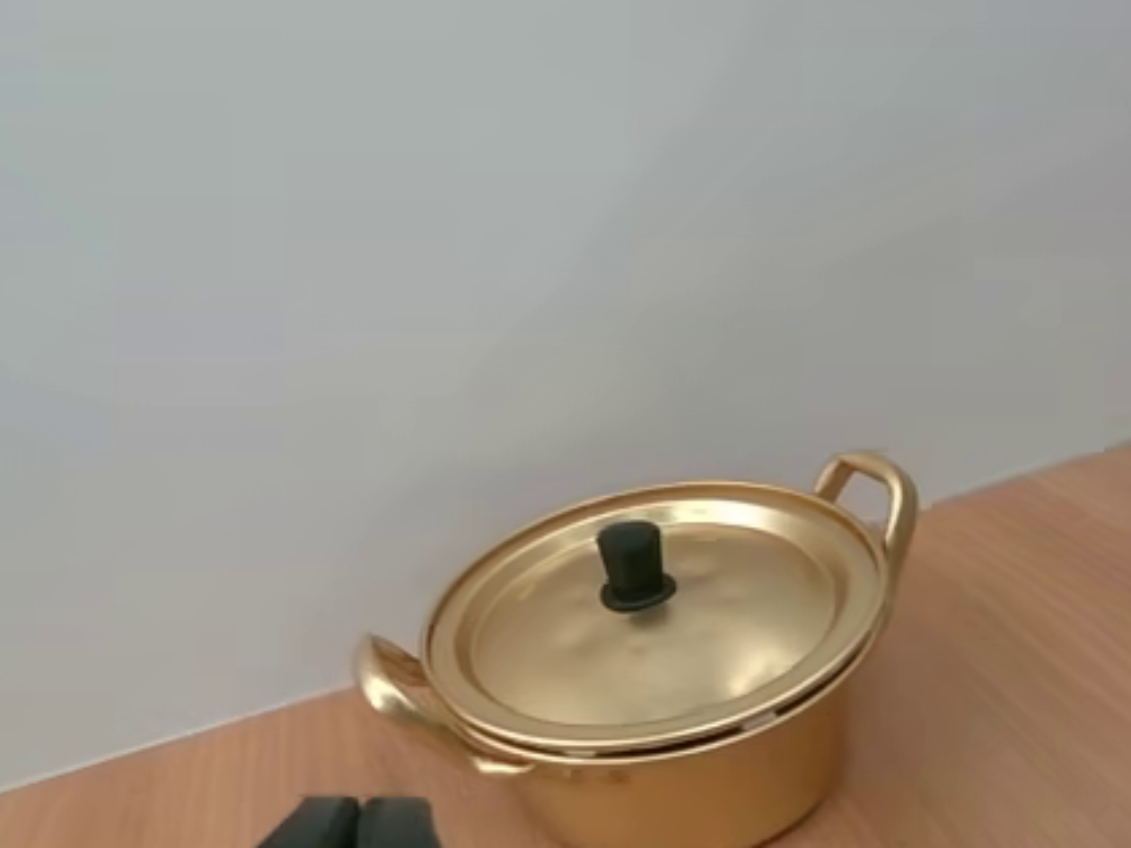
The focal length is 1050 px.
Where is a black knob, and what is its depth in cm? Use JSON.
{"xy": [628, 542], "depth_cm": 38.8}
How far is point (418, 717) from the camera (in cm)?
36.5
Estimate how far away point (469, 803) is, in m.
0.427
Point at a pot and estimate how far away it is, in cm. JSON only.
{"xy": [639, 663], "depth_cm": 36.1}
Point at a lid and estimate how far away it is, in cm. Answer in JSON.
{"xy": [658, 615], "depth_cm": 38.1}
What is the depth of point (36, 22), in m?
0.371
